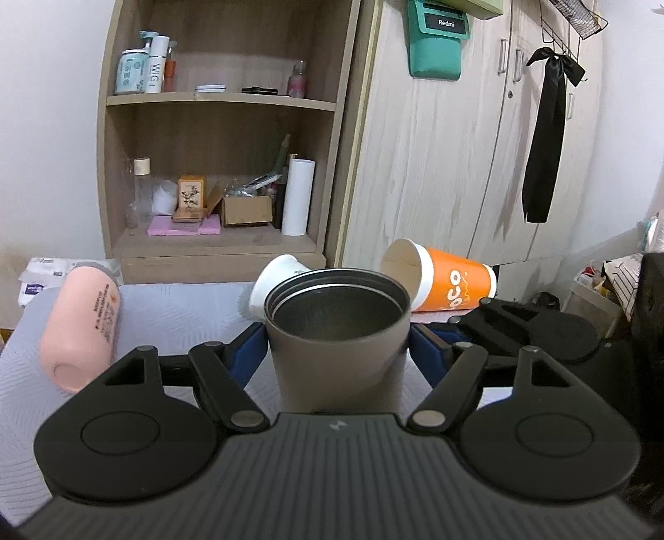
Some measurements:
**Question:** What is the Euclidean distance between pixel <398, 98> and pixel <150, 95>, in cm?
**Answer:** 47.4 centimeters

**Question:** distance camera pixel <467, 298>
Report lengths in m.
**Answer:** 0.333 meters

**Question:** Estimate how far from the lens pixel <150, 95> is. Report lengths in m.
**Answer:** 0.437 meters

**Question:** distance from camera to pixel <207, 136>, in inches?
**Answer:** 29.0 inches

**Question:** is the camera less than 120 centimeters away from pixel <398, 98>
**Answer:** Yes

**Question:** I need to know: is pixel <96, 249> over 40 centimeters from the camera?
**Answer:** Yes

